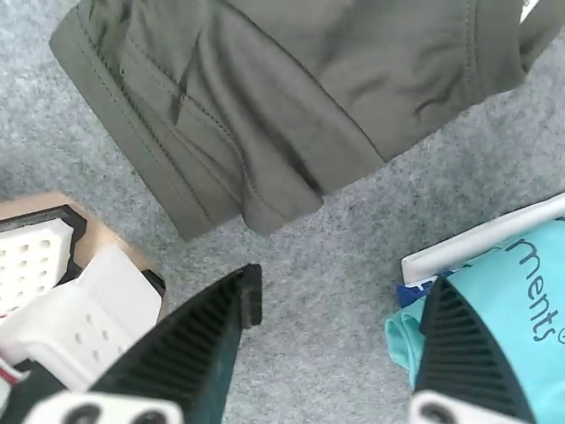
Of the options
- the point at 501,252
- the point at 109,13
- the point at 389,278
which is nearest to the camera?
the point at 109,13

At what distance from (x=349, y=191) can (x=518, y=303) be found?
0.104m

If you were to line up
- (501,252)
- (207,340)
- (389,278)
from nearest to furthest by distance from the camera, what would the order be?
(207,340) < (501,252) < (389,278)

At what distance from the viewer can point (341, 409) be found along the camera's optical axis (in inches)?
11.20

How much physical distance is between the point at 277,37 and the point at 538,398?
24.1 cm

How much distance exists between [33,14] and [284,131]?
4.84 inches

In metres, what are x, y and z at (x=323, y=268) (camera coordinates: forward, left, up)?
(0.240, -0.020, -0.034)

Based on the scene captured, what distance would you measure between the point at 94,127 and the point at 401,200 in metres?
0.167

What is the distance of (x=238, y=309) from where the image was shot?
11.8 centimetres

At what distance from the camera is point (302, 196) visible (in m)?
0.221

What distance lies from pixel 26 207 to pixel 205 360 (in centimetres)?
16.6

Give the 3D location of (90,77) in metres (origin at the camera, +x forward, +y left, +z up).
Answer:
(0.186, 0.093, 0.063)

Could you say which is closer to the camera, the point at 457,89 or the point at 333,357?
the point at 457,89

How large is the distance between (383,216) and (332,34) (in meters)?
0.103

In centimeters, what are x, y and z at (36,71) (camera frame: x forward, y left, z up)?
(18.2, 11.6, 6.5)

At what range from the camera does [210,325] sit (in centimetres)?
10.3

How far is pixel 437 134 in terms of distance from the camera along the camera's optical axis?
8.60 inches

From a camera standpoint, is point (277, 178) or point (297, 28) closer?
point (297, 28)

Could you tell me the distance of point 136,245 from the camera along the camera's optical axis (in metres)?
0.218

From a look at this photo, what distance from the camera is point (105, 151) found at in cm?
19.9

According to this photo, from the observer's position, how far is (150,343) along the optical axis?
9.2 cm

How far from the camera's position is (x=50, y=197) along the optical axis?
204mm
